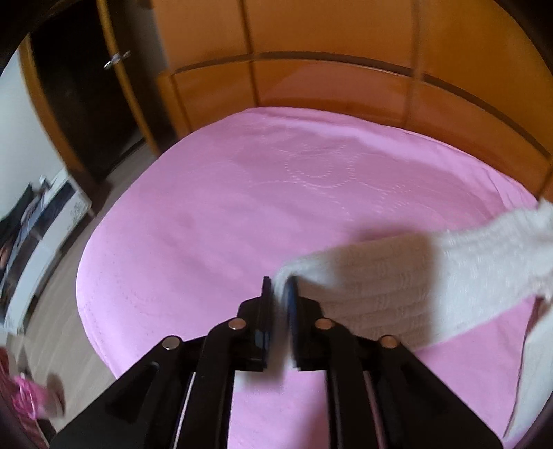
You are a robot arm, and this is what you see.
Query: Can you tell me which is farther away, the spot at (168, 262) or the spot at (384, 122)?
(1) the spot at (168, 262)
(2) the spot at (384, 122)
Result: 2
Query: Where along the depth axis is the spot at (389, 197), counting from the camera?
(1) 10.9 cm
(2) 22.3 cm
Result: 2
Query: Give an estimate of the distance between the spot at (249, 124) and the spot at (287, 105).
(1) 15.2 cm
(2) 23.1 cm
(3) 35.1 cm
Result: 1
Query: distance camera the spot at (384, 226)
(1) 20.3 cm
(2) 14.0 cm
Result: 1
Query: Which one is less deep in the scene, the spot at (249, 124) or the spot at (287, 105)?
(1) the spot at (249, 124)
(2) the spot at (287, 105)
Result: 1
